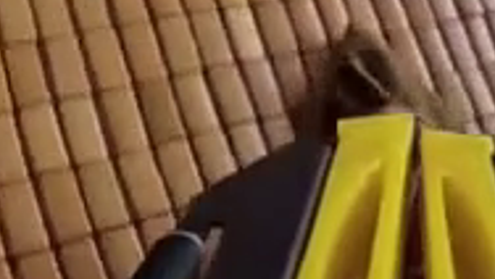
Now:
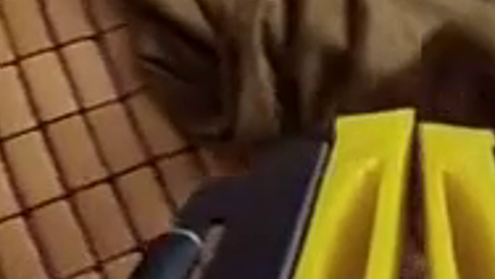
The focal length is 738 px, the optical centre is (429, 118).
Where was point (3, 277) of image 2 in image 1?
out of view
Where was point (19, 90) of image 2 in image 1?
[15, 140]
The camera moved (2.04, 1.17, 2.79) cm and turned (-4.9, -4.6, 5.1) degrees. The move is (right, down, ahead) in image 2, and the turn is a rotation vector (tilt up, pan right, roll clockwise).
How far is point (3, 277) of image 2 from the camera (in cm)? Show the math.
Same point in image 1: out of view, so can't triangulate
Estimated depth ≈ 30.3 cm
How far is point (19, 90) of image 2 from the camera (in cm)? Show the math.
Same point in image 1: (15, 140)
Lens distortion: too large to triangulate
Estimated depth ≈ 33.3 cm
